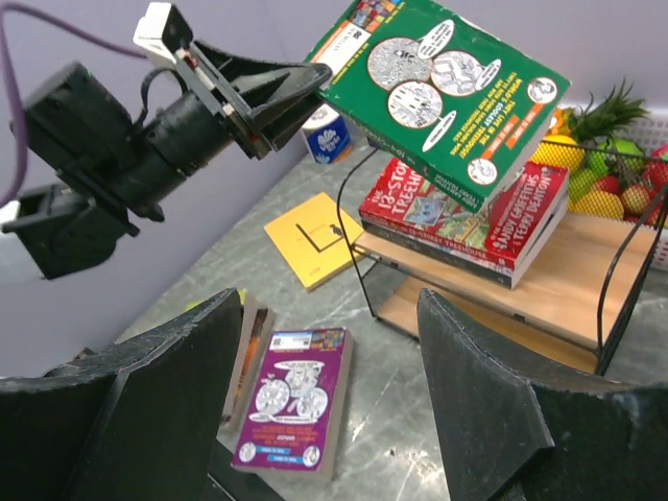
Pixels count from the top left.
[INFO] fingertip-to-purple book seen at <295, 409> distance: 43.9 cm.
[INFO] the green book seen at <460, 104> forward distance from tips along the gripper's pointing direction: 21.8 cm.
[INFO] left/right shift for the green book seen at <460, 104>: Right: 9.8 cm.
